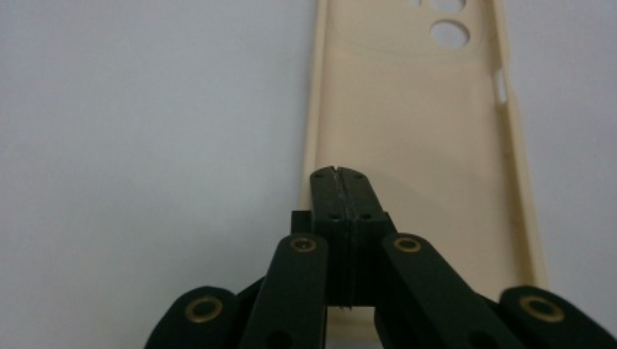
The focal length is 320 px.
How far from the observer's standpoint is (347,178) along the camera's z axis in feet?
0.29

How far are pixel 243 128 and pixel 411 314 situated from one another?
3.68 inches

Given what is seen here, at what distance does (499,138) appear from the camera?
0.425ft

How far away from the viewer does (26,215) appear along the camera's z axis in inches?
4.27

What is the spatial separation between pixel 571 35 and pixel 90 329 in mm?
234

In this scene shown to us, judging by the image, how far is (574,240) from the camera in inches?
4.58

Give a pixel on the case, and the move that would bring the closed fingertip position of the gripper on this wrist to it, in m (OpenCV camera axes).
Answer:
[415, 131], offset (0.035, -0.024, 0.017)

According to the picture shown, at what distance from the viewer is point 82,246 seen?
10.6 centimetres

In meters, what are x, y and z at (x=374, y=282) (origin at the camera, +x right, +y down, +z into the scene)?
(0.016, 0.025, 0.073)

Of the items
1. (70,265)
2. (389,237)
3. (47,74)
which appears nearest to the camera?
(389,237)

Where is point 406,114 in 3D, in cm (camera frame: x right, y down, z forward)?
(4.1, -2.5, 13.2)

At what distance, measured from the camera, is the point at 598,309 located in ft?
0.35

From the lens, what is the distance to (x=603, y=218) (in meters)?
0.12

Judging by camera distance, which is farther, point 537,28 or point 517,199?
point 537,28

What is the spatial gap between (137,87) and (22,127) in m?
0.04

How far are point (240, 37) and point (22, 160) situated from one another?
0.319 ft

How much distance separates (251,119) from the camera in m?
0.13

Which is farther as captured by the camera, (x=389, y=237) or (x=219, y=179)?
(x=219, y=179)
